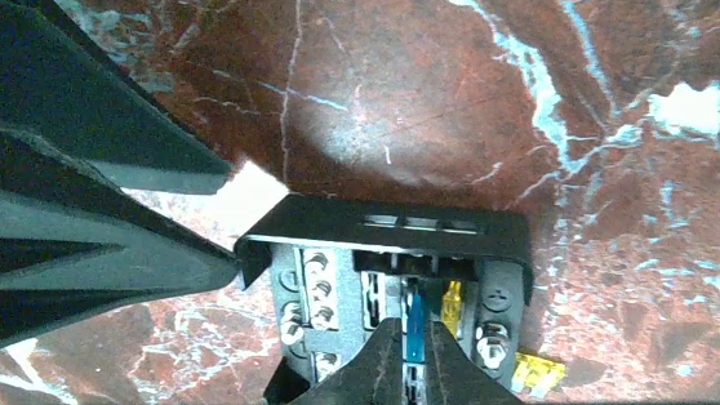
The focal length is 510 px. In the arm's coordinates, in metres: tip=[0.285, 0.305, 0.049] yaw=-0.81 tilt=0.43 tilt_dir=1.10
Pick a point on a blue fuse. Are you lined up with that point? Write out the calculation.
Blue fuse: at (413, 320)
Spot straight below the gripper: (402, 311)
Error right in the picture ≈ 0.003 m
Error up in the picture ≈ -0.003 m
Picture right, in the arm's axes = (cos(yaw), sin(yaw)) = (cos(-0.81), sin(-0.81)) = (0.689, -0.724)
Picture up, in the arm's axes = (-sin(yaw), cos(yaw)) = (0.724, 0.689)
Move = error right · picture right + error up · picture up = 0.003 · (0.689, -0.724) + (-0.003) · (0.724, 0.689) = (0.000, -0.004) m
Goal = tip + move = (0.285, 0.305) + (0.000, -0.004) = (0.285, 0.301) m
Length of the move = √(0.000² + (-0.004)²) = 0.004 m
Lined up (within 0.02 m)? 0.004 < 0.02, so yes
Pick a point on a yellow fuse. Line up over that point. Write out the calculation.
Yellow fuse: at (452, 301)
Spot straight below the gripper: (402, 311)
Error right in the picture ≈ 0.015 m
Error up in the picture ≈ 0.004 m
Picture right, in the arm's axes = (cos(yaw), sin(yaw)) = (cos(-0.81), sin(-0.81)) = (0.689, -0.724)
Picture up, in the arm's axes = (-sin(yaw), cos(yaw)) = (0.724, 0.689)
Move = error right · picture right + error up · picture up = 0.015 · (0.689, -0.724) + 0.004 · (0.724, 0.689) = (0.013, -0.008) m
Goal = tip + move = (0.285, 0.305) + (0.013, -0.008) = (0.298, 0.297) m
Length of the move = √(0.013² + (-0.008)²) = 0.015 m
Lined up to begin with (within 0.02 m)? 0.015 < 0.02, so yes
